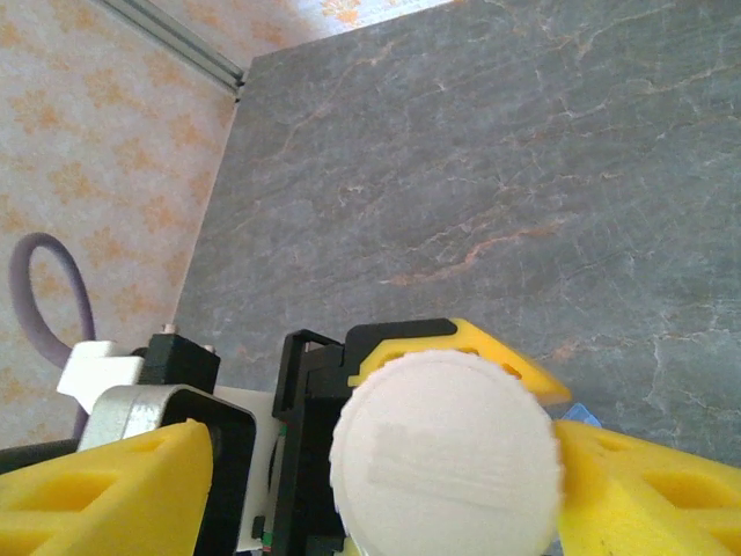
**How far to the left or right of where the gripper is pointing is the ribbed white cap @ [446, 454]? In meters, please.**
That's 0.011 metres right.

